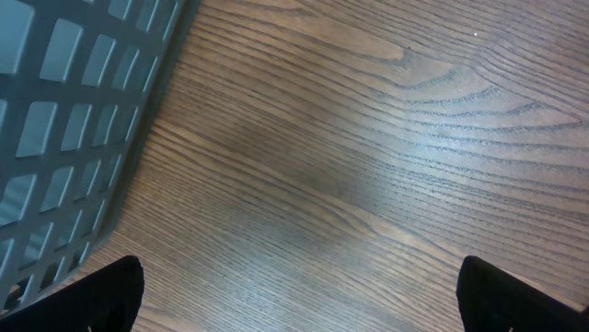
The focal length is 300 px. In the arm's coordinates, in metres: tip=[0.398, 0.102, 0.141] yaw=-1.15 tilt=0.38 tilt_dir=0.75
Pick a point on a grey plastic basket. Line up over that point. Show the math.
Grey plastic basket: at (88, 50)
Going straight down, the gripper lands at: (318, 191)
Error right in the image ≈ -0.107 m
Error up in the image ≈ 0.083 m
Image right, in the arm's axes = (cos(yaw), sin(yaw)) = (cos(-1.15), sin(-1.15)) = (0.408, -0.913)
Image up, in the arm's axes = (-sin(yaw), cos(yaw)) = (0.913, 0.408)
Move = error right × image right + error up × image up = -0.107 × (0.408, -0.913) + 0.083 × (0.913, 0.408) = (0.032, 0.132) m
Goal = tip + move = (0.398, 0.102) + (0.032, 0.132) = (0.430, 0.234) m
Length of the move = √(0.032² + 0.132²) = 0.136 m
Lined up before the move (within 0.02 m)? 0.136 ≥ 0.02, so no
